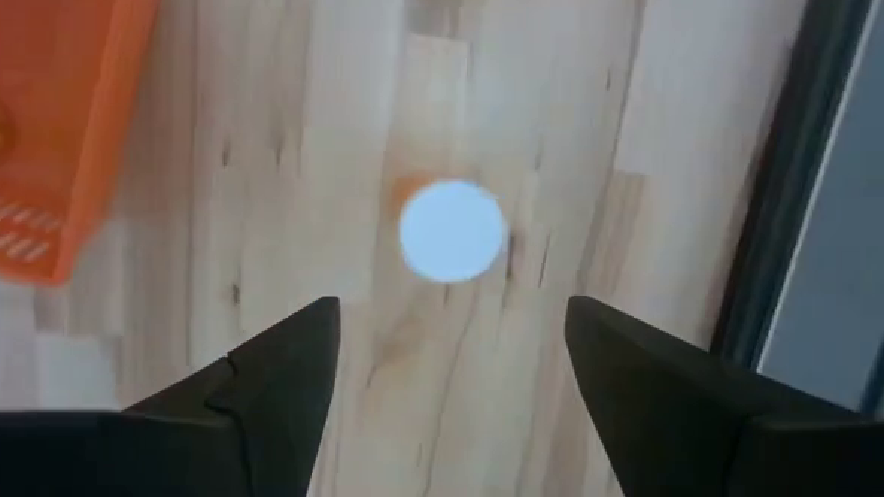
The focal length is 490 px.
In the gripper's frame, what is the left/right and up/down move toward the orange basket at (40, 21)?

left by 18.1 cm and up by 6.9 cm

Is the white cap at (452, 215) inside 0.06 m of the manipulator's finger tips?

no

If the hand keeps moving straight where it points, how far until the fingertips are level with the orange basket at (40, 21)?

14.5 cm

